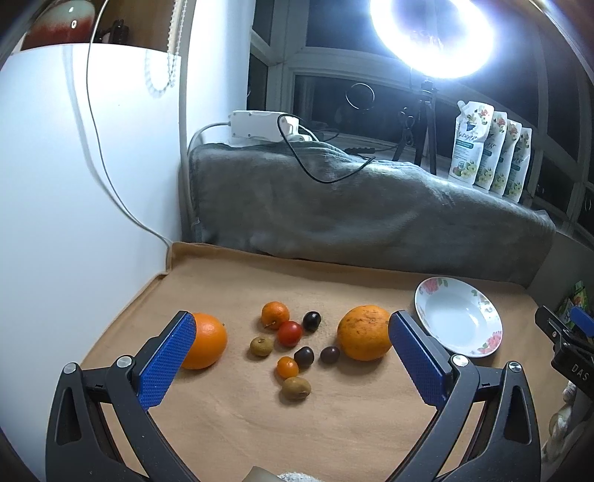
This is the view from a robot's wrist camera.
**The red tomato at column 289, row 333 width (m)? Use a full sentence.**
The red tomato at column 289, row 333 is roughly 0.030 m across.

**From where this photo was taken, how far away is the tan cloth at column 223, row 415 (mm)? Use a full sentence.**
From where the picture was taken, the tan cloth at column 223, row 415 is about 180 mm away.

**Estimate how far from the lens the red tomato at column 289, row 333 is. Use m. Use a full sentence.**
The estimated depth of the red tomato at column 289, row 333 from the camera is 0.265 m.

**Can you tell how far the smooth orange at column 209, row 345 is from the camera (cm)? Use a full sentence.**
The smooth orange at column 209, row 345 is at a depth of 22.0 cm.

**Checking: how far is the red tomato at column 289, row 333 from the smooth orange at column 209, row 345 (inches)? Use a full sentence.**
Going straight from the red tomato at column 289, row 333 to the smooth orange at column 209, row 345 covers 3.9 in.

